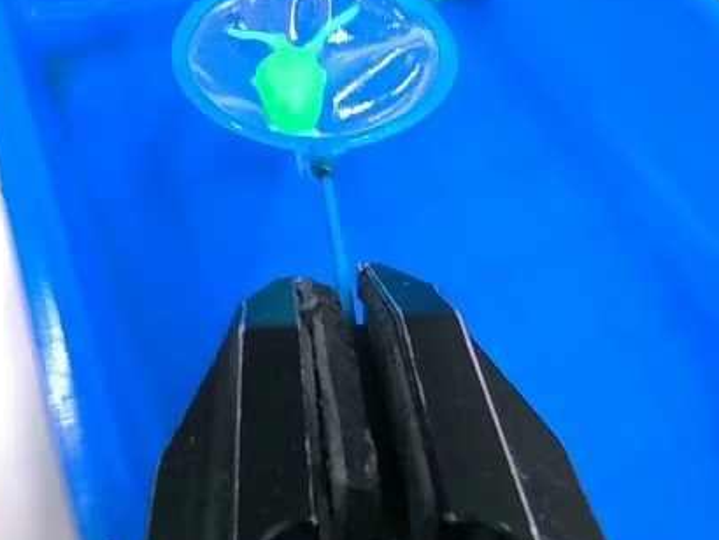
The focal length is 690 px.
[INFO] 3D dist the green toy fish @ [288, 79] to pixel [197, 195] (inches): 2.2
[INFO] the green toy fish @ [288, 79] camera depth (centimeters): 17.1
